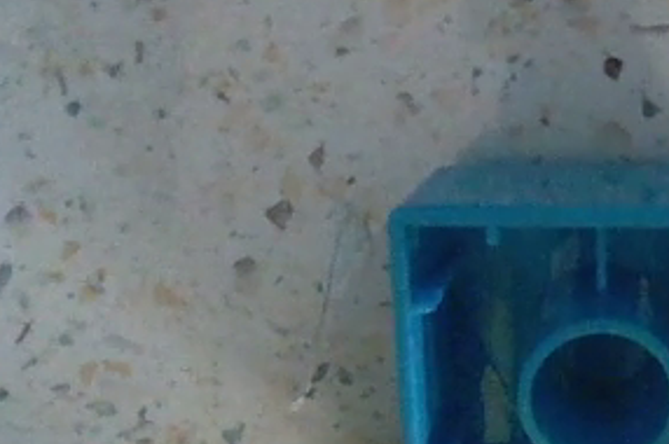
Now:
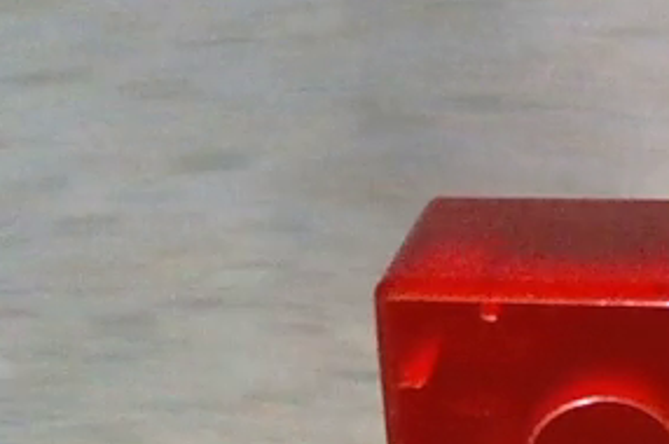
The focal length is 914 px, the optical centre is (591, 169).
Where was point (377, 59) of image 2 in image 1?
[169, 371]
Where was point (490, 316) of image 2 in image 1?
moved
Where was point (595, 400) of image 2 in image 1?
moved
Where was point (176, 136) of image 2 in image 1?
out of view
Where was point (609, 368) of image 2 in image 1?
moved
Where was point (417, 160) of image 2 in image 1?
out of view
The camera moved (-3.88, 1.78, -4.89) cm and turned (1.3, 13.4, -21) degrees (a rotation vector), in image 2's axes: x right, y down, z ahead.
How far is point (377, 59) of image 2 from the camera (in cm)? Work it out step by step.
Same point in image 1: (169, 371)
Lens distortion: small
Corrected for the turn = (169, 371) rotated by (-1.3, -13.4, 21) degrees = (-186, 191)
Parallax in x = -186 − 377 = -563 px
Pixels from centre = -186 − 591 = -777 px
Depth = (focal length × move right − pixels from centre × move ahead) / parallax = (914 × (-3.88) − (-777) × (-4.89)) / (-563) = (-3546.32 − 3799.53) / (-563) = -7345.85 / (-563) = 13.0 cm
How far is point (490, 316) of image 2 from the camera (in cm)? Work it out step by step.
Same point in image 1: it moved, so can't triangulate
Depth by eye ≈ 5.5 cm
